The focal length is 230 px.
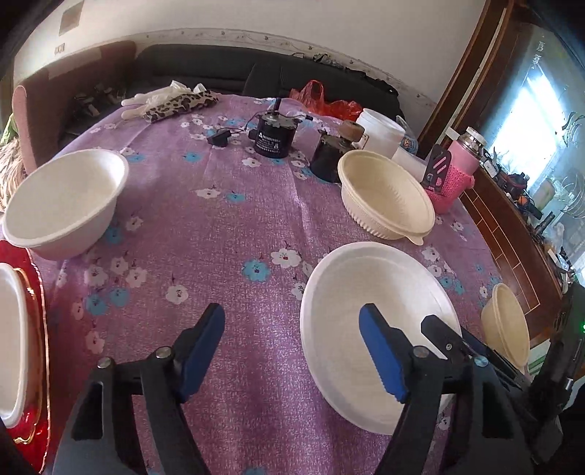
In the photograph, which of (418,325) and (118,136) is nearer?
(418,325)

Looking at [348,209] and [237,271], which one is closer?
[237,271]

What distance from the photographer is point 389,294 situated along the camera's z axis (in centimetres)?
20.0

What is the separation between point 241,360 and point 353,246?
12.1 cm

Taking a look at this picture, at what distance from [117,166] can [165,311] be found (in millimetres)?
153

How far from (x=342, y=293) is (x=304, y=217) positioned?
0.348ft

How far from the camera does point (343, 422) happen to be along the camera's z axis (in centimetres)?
13.1

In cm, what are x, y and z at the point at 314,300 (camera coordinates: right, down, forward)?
(1.4, 3.4, 13.8)

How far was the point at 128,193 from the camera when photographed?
0.201 metres

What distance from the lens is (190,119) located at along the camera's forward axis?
343 mm

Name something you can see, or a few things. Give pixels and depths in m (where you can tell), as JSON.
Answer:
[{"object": "bench", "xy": [189, 64]}, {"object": "large white bowl", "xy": [339, 329], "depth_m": 0.173}]

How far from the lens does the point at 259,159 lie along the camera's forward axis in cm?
31.1

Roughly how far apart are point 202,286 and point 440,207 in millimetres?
431

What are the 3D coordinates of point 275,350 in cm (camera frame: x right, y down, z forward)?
(-1.2, 7.9, 15.6)

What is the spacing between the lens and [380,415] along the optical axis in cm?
10.1

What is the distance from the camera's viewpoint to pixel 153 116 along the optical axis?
30.6 cm

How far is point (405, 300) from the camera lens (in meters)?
0.196

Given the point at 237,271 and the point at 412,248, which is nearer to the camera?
the point at 237,271
